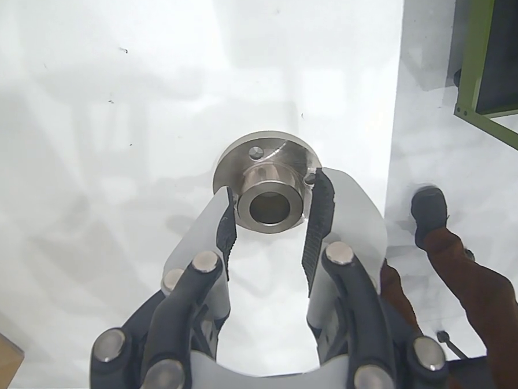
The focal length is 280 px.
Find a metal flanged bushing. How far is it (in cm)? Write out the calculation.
Pixel: (266, 169)
Edges: (252, 229), (276, 132)
Span in pixels = √((276 − 252)² + (229 − 132)²) = 100 px
Actual span ≈ 4.5 cm
Depth = focal length × actual span ÷ span in pixels = 280 × 4.5 ÷ 100 = 12.6 cm
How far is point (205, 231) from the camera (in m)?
0.098
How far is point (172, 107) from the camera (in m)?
0.120
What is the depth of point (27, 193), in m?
0.143
